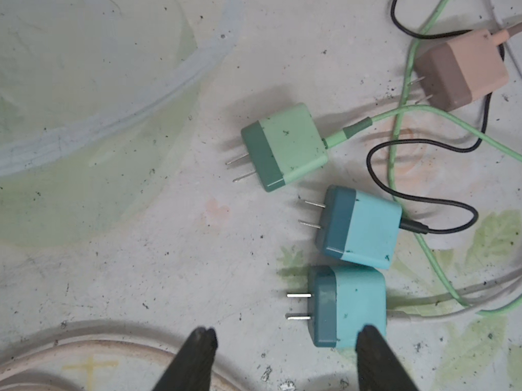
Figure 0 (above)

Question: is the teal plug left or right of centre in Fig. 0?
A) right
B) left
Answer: A) right

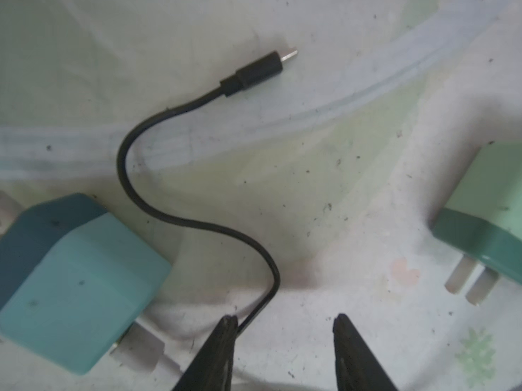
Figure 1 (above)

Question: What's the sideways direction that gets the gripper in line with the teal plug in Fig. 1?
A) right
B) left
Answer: A) right

